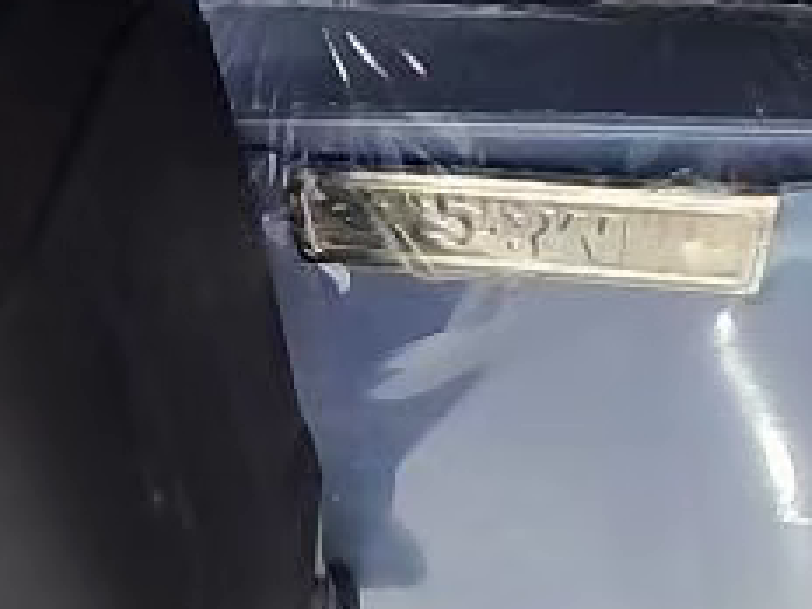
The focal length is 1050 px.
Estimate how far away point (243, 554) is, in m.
0.07
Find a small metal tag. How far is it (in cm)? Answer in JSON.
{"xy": [439, 225], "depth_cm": 9.0}
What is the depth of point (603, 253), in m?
0.09
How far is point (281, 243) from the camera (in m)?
0.09
